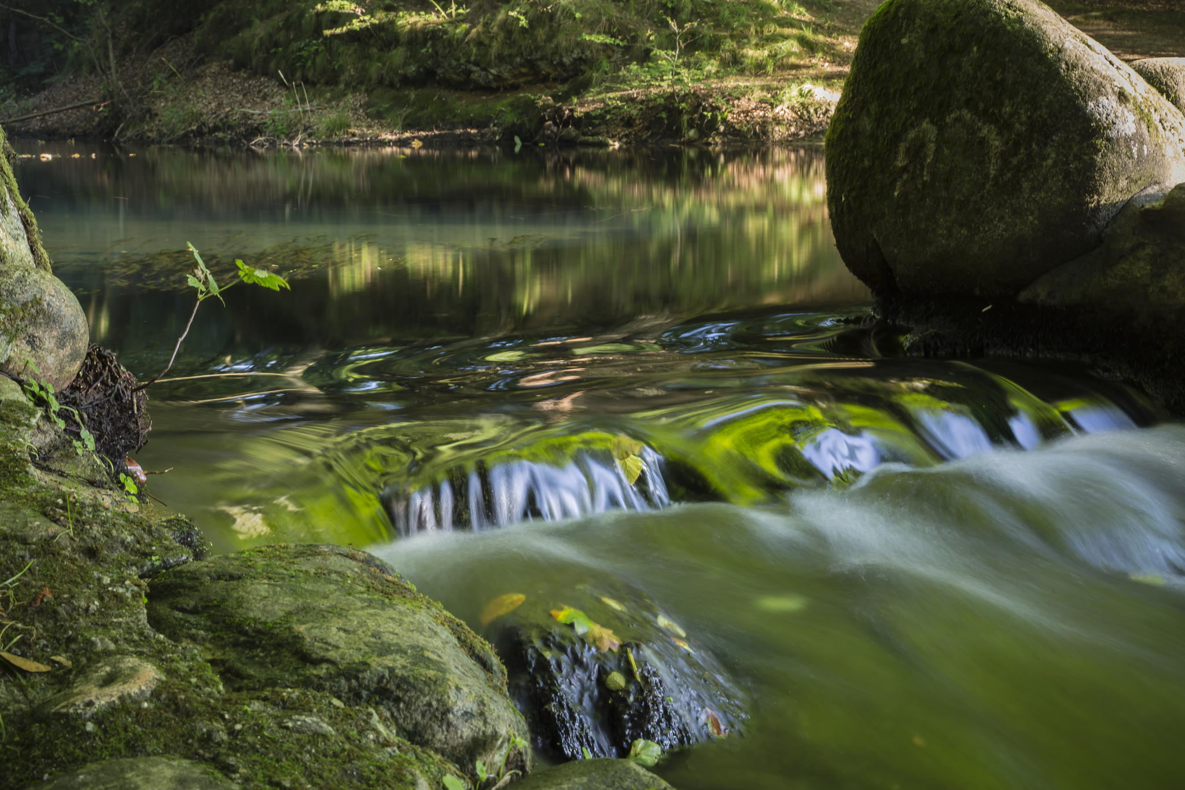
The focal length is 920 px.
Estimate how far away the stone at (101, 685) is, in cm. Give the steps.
Edge pixels: (38, 710), (164, 675)
Actual span ≈ 22.8 cm
Span in the image = √((164 − 38)² + (710 − 675)²) = 131 px
Distance from the camera = focal length × actual span ÷ span in the image = 920 × 22.8 ÷ 131 = 160.1 cm
